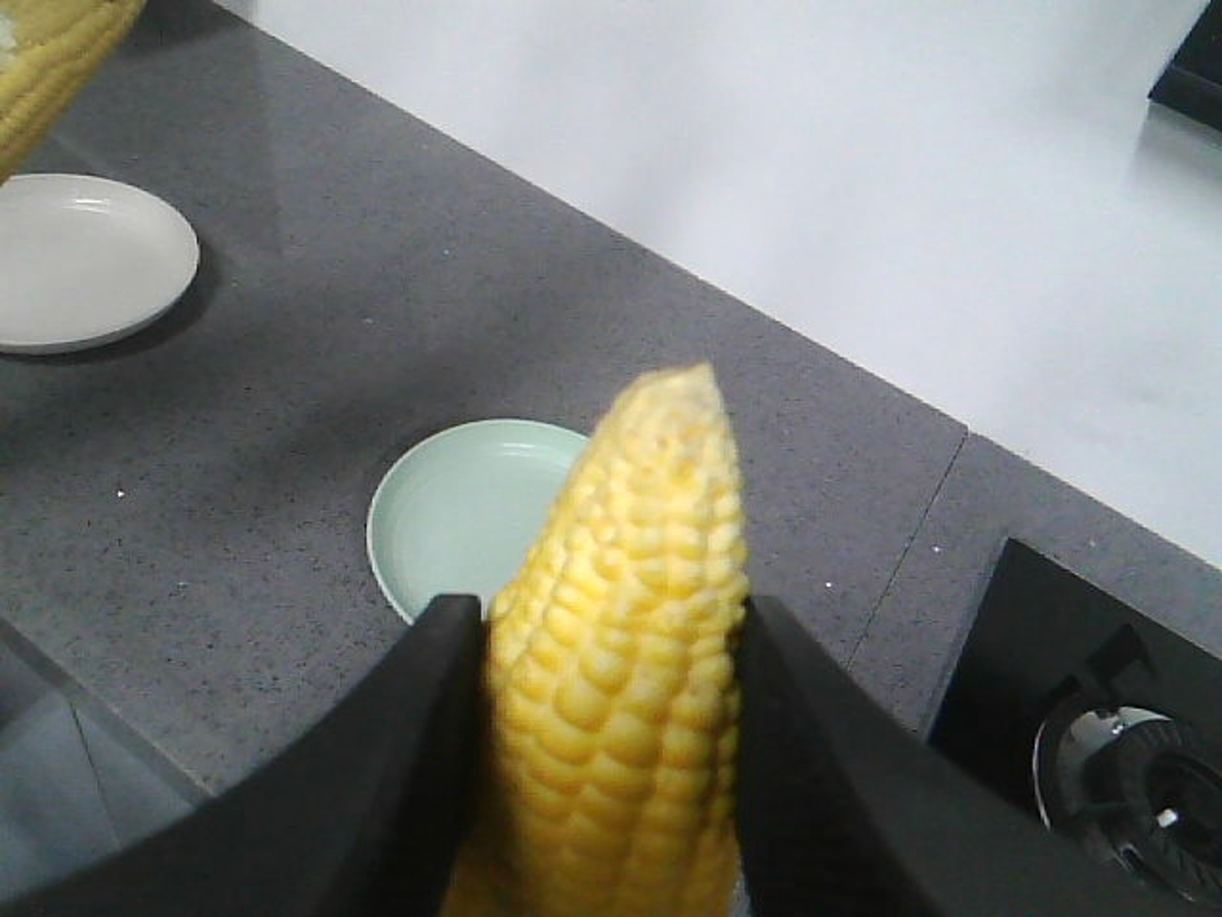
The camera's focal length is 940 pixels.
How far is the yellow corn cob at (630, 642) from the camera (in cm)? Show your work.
Actual size ≈ 2.9 cm
Endpoints: (491, 638), (731, 646)
Size in pixels = √((731 − 491)² + (646 − 638)²) = 240 px
Depth = focal length × actual size ÷ size in pixels = 940 × 2.9 ÷ 240 = 11.4 cm
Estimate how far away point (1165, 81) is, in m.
0.556
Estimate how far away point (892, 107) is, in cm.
71.7
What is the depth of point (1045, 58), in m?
0.646
